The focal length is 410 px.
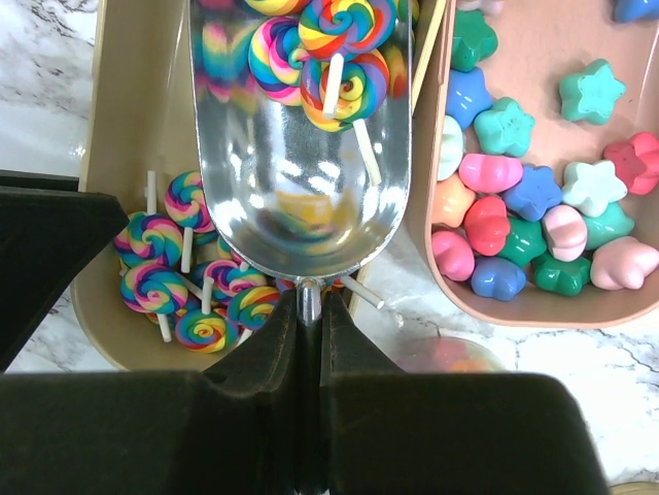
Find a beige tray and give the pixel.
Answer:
(135, 103)

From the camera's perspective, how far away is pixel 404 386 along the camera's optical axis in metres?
0.034

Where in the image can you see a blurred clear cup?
(443, 356)

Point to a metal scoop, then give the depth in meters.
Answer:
(300,175), 0.123 meters

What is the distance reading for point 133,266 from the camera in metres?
0.158

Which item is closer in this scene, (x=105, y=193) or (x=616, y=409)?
(x=105, y=193)

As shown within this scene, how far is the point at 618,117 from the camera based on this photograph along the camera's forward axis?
16.4 cm

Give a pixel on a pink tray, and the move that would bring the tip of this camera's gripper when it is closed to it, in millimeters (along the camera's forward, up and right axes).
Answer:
(520, 46), offset (9, 100, 81)

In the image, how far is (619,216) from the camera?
0.163 meters

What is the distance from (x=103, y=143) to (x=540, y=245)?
172 mm

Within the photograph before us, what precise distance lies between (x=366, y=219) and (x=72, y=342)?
17.1cm

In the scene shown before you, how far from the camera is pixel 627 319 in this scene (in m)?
0.147

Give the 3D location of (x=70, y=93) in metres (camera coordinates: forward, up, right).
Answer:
(0.169, 0.066, -0.111)

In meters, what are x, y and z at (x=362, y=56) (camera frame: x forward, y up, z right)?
(0.112, 0.054, 0.009)

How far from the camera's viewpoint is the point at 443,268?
163mm

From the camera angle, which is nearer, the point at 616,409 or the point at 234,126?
the point at 234,126

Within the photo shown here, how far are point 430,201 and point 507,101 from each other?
5.5 cm

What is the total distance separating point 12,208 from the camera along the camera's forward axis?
0.111m

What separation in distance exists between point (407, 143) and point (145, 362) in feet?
0.416

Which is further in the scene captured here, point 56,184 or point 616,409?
point 616,409

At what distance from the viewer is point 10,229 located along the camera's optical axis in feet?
0.367
